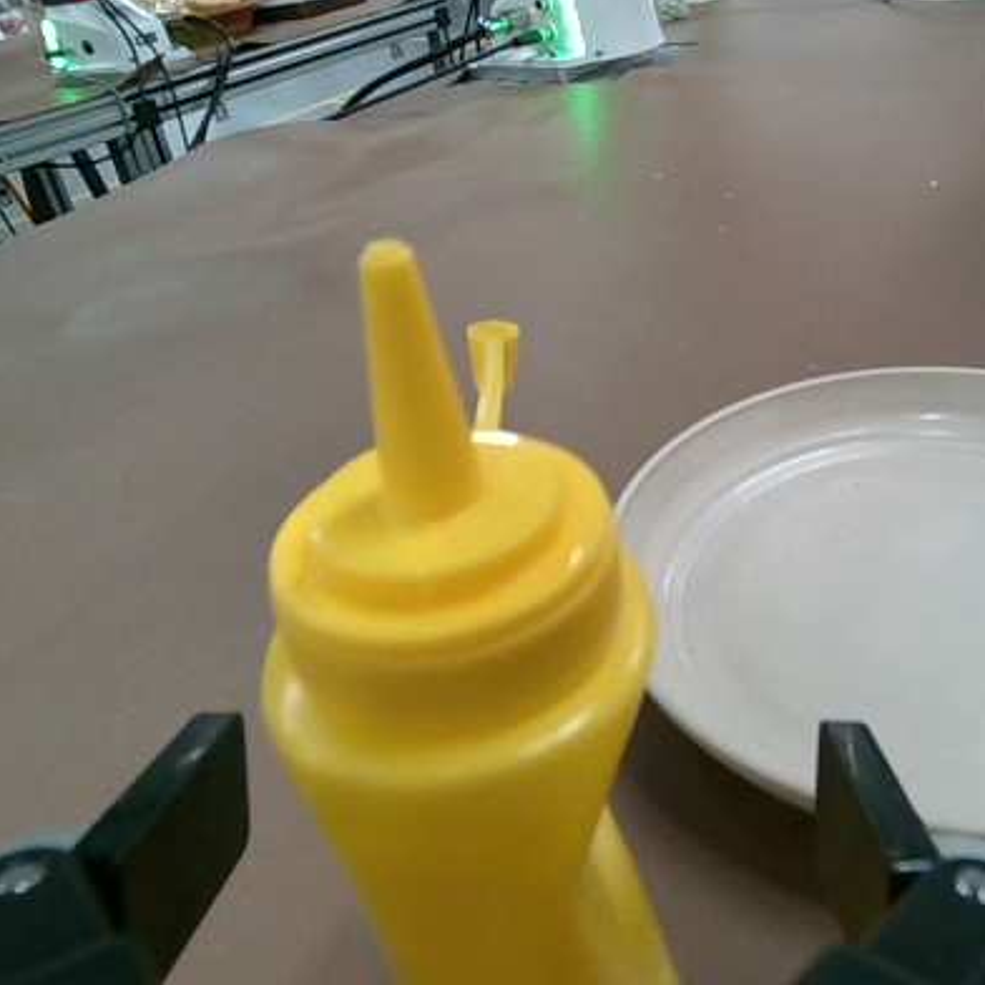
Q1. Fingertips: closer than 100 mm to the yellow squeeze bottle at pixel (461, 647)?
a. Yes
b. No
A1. a.

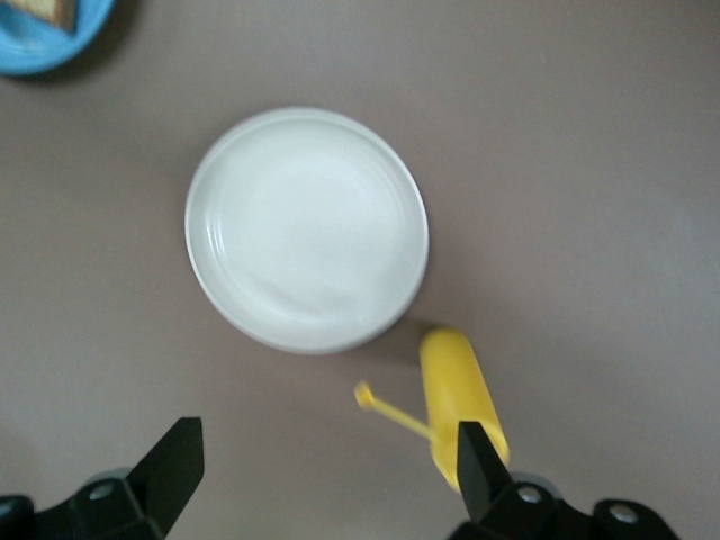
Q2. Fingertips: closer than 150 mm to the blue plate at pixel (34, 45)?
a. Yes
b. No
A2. b.

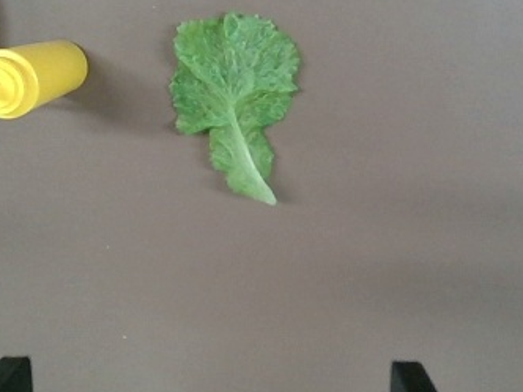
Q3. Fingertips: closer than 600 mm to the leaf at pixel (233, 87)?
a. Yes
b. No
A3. a.

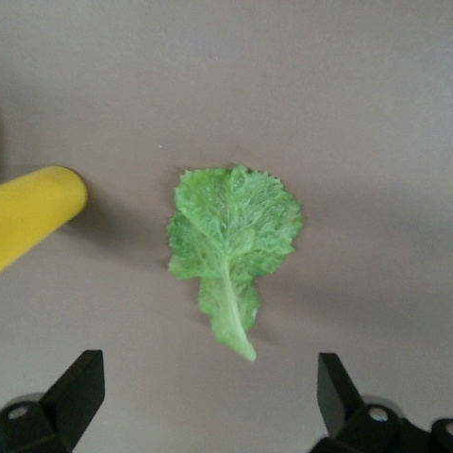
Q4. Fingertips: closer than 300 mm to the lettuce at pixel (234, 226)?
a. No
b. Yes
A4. b.

